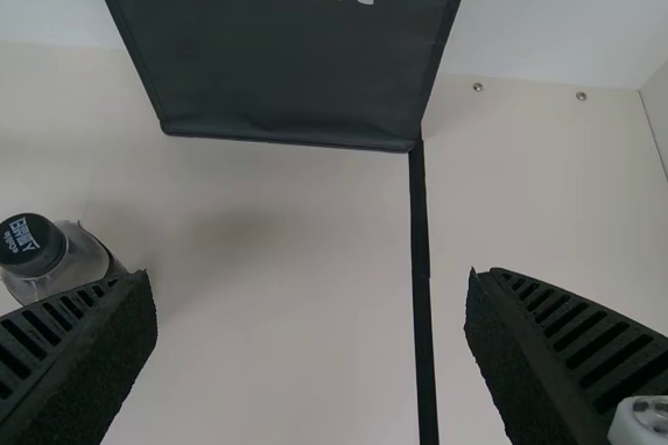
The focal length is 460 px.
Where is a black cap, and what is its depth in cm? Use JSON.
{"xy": [25, 245], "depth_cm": 28.5}
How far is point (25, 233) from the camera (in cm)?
28.8
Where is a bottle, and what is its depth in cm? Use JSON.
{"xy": [46, 259], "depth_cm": 28.9}
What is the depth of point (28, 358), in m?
0.079
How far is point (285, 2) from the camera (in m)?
0.376
